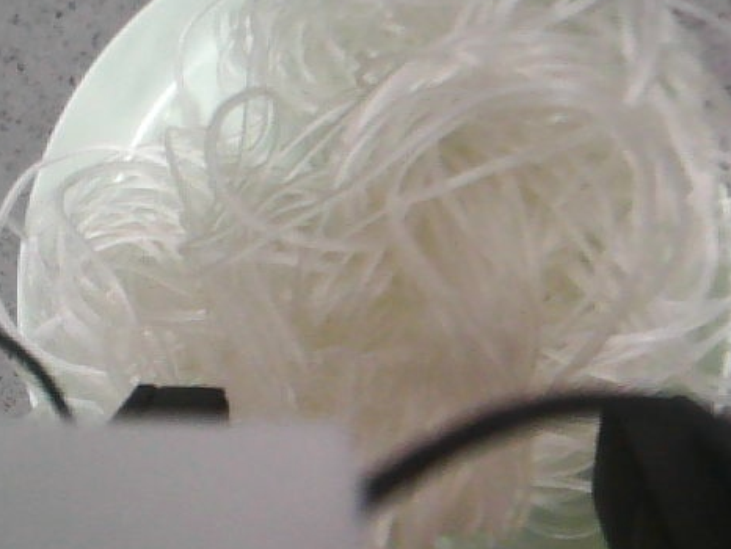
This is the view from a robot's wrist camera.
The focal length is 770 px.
estimated depth of the surface at (534, 87) - 15.7 centimetres
proximity winner the surface at (127, 118) vs the surface at (361, 488) - the surface at (361, 488)
measured depth of the surface at (670, 352) - 14.7 centimetres
distance to the surface at (109, 76) minus distance to the surface at (620, 510) - 13.0 centimetres
distance the surface at (109, 76) to the surface at (534, 87) - 12.6 centimetres
